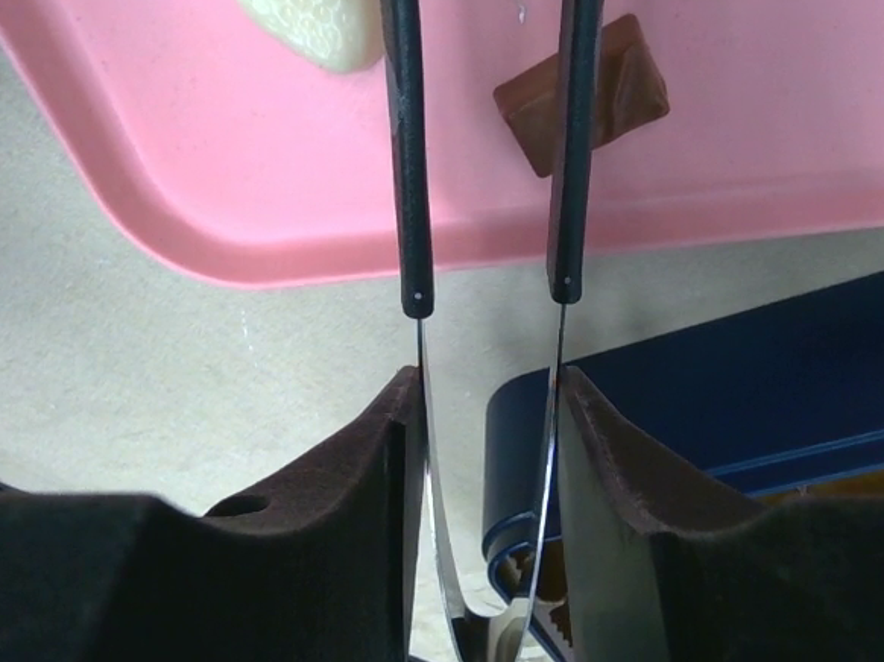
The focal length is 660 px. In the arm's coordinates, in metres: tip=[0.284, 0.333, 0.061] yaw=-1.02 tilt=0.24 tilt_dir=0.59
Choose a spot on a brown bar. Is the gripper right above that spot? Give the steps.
Brown bar: pixel (631, 82)
Going straight down, the gripper lands at: (494, 258)
Error right in the image ~ 0.030 m
Error up in the image ~ 0.057 m
Image right, in the arm's axes = (cos(yaw), sin(yaw)) = (cos(-1.02), sin(-1.02)) = (0.523, -0.852)
Image up, in the arm's axes = (-sin(yaw), cos(yaw)) = (0.852, 0.523)
Move = error right * image right + error up * image up = 0.030 * (0.523, -0.852) + 0.057 * (0.852, 0.523) = (0.064, 0.004) m
Target = tip + move = (0.284, 0.333) + (0.064, 0.004) = (0.348, 0.337) m
Length of the move = sqrt(0.064**2 + 0.004**2) = 0.064 m
Lined up (within 0.02 m)? 0.064 >= 0.02, so no
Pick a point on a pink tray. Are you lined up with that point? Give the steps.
Pink tray: pixel (849, 44)
Going straight down, the gripper lands at: (494, 258)
Error right in the image ~ 0.080 m
Error up in the image ~ 0.061 m
Image right, in the arm's axes = (cos(yaw), sin(yaw)) = (cos(-1.02), sin(-1.02)) = (0.523, -0.852)
Image up, in the arm's axes = (-sin(yaw), cos(yaw)) = (0.852, 0.523)
Move = error right * image right + error up * image up = 0.080 * (0.523, -0.852) + 0.061 * (0.852, 0.523) = (0.094, -0.036) m
Target = tip + move = (0.284, 0.333) + (0.094, -0.036) = (0.378, 0.297) m
Length of the move = sqrt(0.094**2 + (-0.036)**2) = 0.101 m
Lined up (within 0.02 m)? 0.101 >= 0.02, so no
